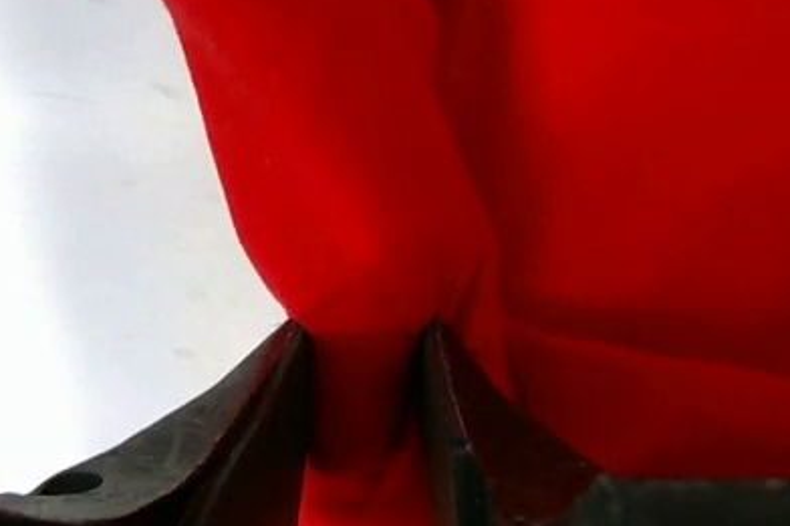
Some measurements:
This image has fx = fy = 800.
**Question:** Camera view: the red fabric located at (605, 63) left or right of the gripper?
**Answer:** Easy: right.

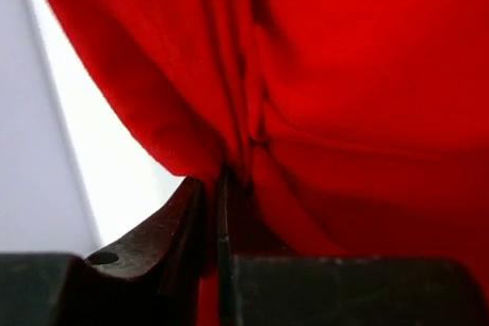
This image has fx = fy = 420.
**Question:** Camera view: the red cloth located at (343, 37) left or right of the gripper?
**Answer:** Easy: right.

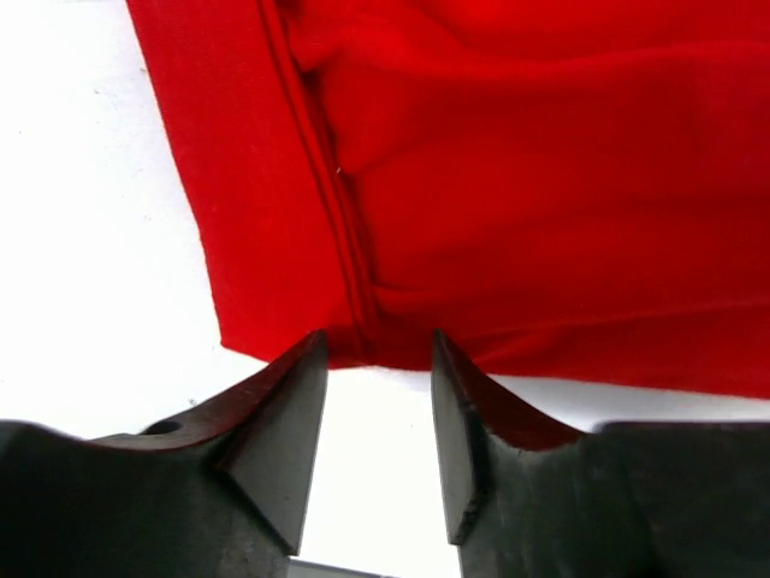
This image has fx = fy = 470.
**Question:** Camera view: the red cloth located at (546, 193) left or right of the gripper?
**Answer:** Easy: right.

